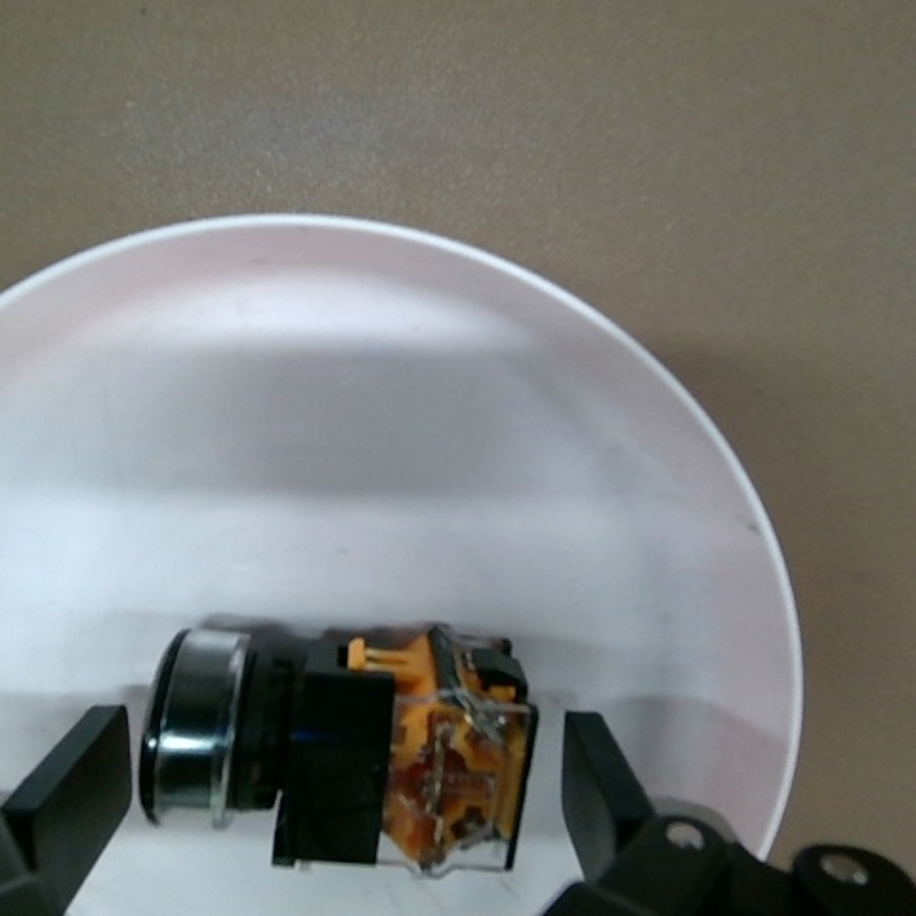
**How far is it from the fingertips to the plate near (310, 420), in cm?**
7.1 cm

